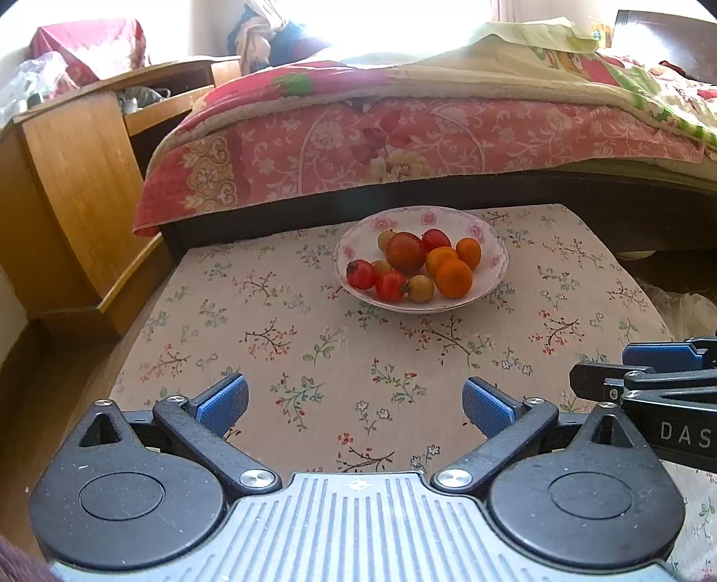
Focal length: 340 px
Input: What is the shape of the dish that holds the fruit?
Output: The dish is round.
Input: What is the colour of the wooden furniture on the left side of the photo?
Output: Yellowish brown
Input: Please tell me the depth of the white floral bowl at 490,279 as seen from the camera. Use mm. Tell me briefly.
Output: Approximately 296 millimeters.
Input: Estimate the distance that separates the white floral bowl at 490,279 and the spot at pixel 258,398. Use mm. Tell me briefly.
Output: That's roughly 233 millimeters.
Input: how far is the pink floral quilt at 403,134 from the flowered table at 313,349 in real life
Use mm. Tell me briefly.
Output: That's roughly 289 millimeters.
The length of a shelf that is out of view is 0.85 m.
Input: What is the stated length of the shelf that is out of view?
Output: The stated length of the shelf is 0.85 m.
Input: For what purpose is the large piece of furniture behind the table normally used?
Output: Sleeping or resting
